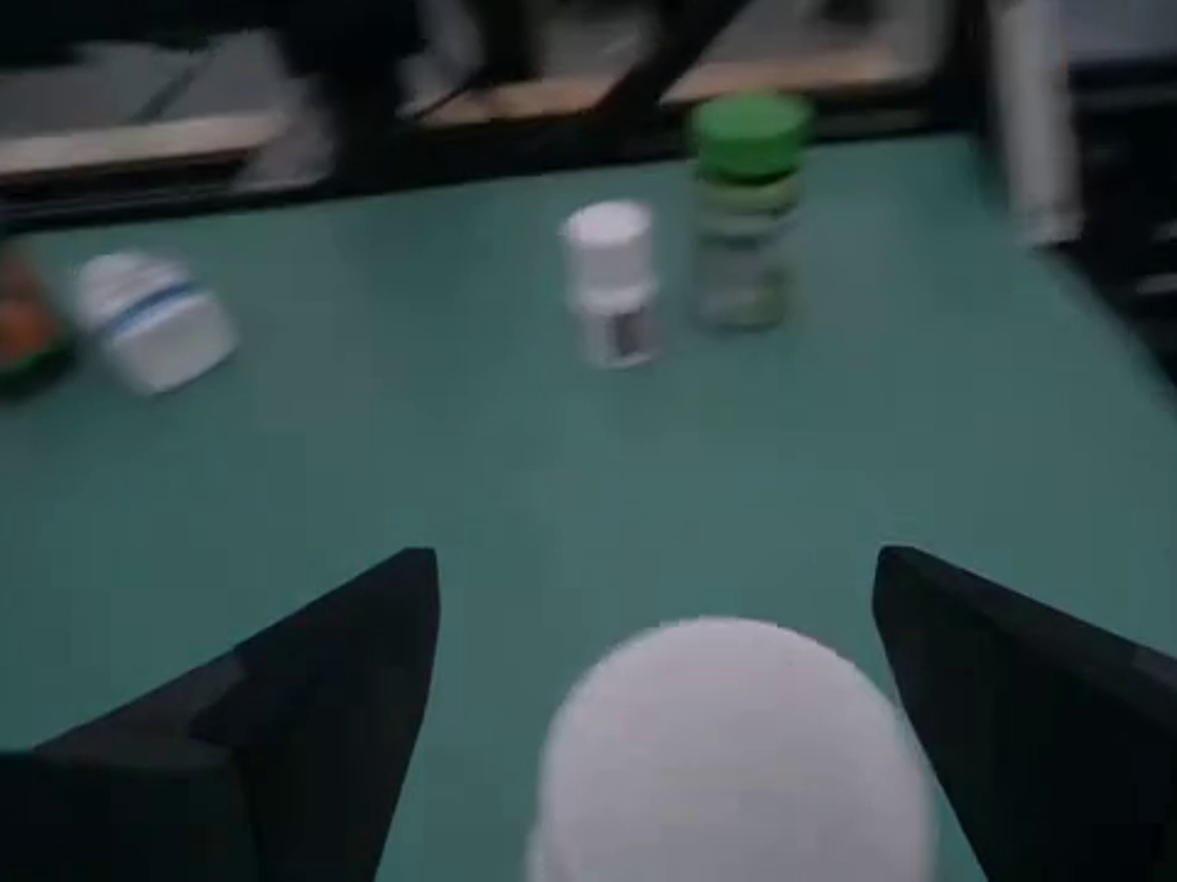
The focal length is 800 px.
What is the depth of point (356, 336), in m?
0.401
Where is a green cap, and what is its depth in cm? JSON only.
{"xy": [746, 126], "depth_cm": 31.8}
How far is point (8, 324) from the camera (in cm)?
36.9
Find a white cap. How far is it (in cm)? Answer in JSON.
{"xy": [611, 224], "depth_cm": 32.9}
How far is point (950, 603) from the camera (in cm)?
8.8
